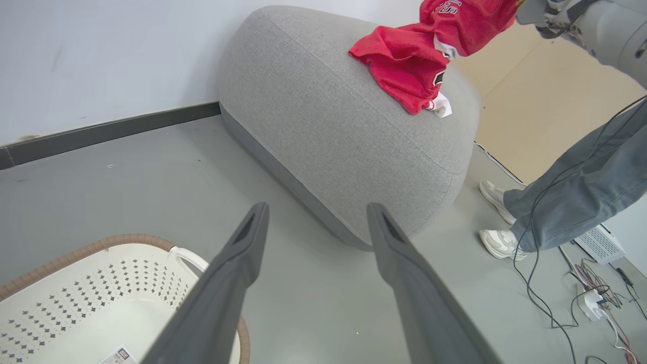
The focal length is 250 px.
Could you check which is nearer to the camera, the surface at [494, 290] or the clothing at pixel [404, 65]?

the clothing at pixel [404, 65]

